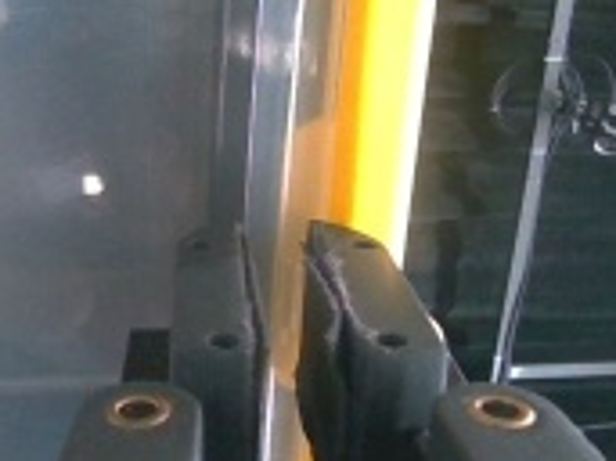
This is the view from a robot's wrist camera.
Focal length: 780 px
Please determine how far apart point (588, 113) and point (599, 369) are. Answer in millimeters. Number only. 763
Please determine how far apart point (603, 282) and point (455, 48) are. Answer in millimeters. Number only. 837
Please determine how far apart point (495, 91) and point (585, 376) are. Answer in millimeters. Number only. 874
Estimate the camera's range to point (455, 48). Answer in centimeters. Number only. 210.1
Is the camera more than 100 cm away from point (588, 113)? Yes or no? Yes
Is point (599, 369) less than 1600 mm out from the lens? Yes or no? No
